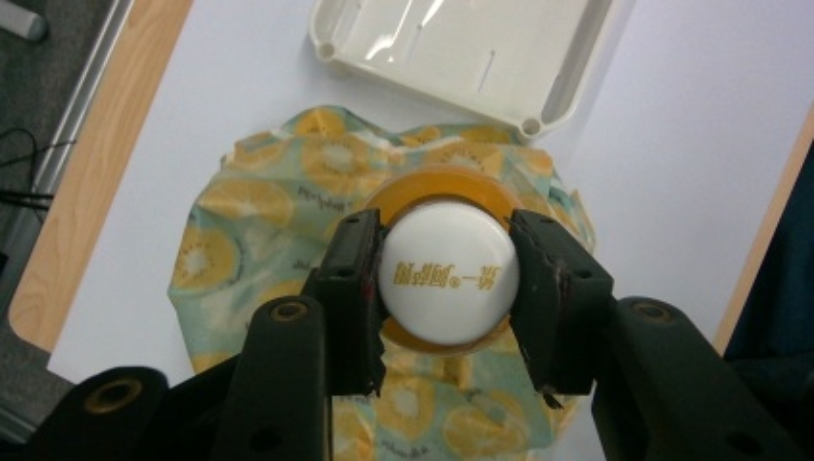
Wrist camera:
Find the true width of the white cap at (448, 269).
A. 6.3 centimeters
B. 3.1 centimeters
B

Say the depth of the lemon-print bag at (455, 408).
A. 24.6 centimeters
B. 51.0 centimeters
A

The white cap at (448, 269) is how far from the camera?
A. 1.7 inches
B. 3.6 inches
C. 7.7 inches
B

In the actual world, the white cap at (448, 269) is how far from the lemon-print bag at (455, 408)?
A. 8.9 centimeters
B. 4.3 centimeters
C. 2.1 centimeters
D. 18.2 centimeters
D

